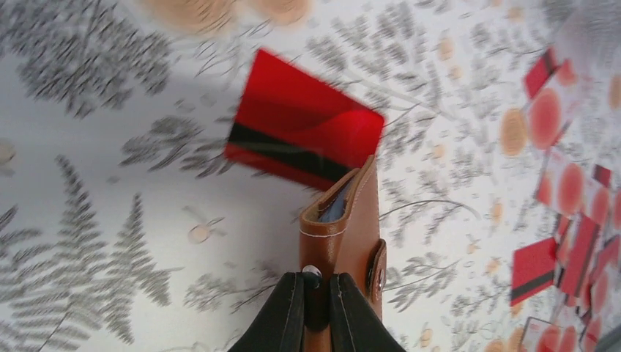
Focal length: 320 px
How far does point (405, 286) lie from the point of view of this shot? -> 21 centimetres
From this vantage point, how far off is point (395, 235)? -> 20 centimetres
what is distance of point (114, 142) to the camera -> 12 centimetres
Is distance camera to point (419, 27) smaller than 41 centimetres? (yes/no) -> Yes
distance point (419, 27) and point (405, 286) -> 17 centimetres
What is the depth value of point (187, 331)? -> 14 centimetres
